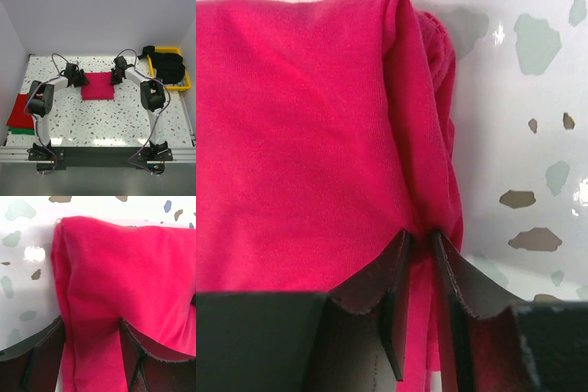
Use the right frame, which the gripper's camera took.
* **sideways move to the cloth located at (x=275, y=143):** Left: 6 centimetres
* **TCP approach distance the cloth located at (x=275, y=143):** 3 centimetres
